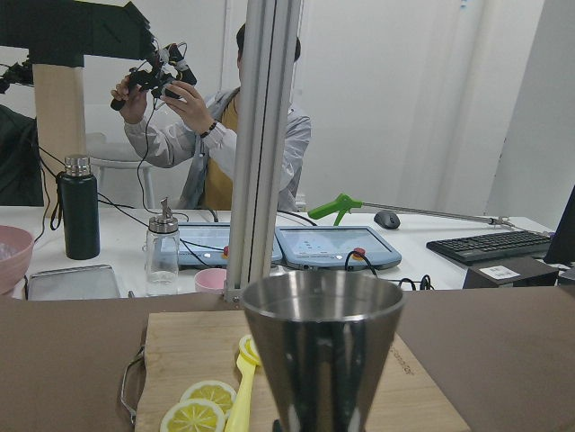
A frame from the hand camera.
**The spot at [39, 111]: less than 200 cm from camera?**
Yes.

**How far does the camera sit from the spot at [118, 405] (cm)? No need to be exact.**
The camera is 43 cm from the spot at [118, 405].

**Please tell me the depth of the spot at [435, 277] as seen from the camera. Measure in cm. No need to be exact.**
That's 103 cm.

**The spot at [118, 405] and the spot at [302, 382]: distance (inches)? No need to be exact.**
Estimated: 14 in.

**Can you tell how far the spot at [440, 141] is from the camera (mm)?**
Roughly 2520 mm.

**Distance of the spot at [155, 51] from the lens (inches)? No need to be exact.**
That's 43 in.

